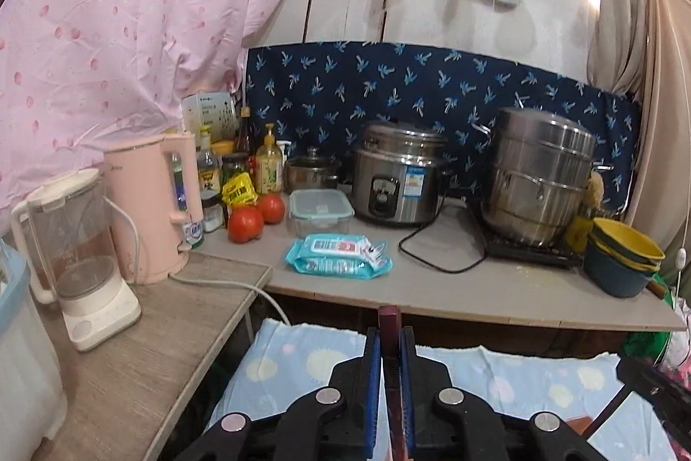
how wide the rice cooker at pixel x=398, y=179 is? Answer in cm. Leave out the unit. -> 23.8
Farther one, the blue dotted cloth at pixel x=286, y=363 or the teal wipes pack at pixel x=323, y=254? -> teal wipes pack
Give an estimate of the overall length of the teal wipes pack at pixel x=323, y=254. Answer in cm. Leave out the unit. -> 19.9
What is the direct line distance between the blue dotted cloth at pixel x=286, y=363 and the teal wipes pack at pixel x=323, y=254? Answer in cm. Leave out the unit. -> 23.4
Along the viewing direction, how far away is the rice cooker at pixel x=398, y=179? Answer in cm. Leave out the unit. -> 73.3
